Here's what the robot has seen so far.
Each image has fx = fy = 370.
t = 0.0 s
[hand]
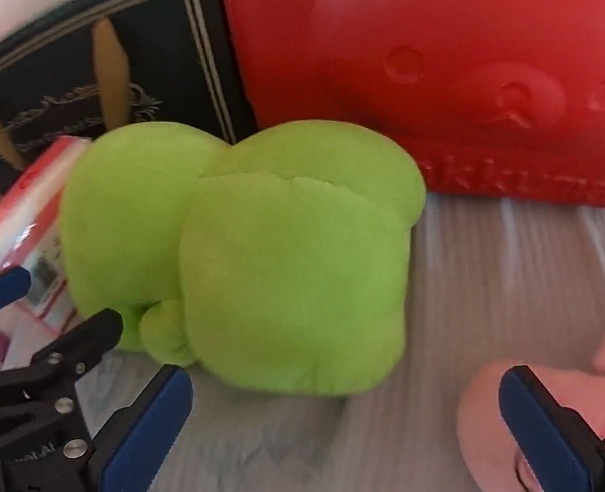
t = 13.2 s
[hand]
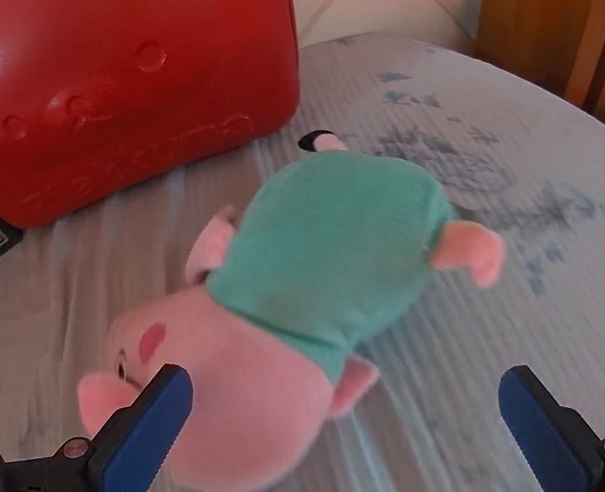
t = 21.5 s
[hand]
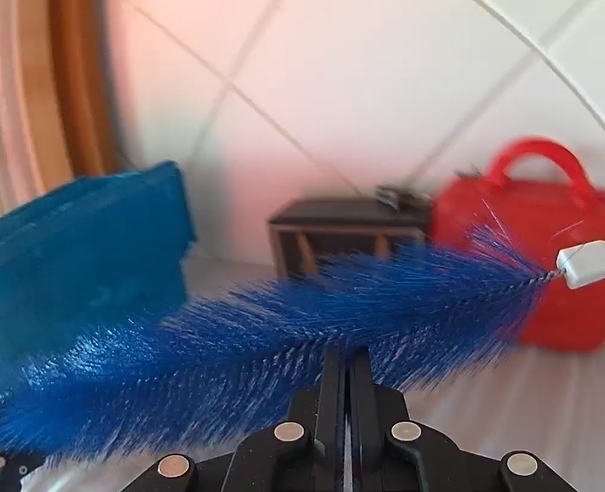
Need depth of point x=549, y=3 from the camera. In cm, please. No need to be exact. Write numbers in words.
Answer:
Thirty-seven centimetres.
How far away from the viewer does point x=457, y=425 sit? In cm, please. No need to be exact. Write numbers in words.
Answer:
Forty centimetres.
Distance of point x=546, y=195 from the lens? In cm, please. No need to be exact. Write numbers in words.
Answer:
Forty-two centimetres.
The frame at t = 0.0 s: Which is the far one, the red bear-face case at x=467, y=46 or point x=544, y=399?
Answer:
The red bear-face case at x=467, y=46.
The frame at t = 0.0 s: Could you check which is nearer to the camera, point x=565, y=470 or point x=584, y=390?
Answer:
Point x=565, y=470.
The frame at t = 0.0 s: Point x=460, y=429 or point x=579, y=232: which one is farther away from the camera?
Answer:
Point x=579, y=232.
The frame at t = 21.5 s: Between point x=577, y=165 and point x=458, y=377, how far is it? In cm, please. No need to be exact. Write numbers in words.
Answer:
Thirty-four centimetres.
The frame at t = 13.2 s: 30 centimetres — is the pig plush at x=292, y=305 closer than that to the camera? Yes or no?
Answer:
Yes.
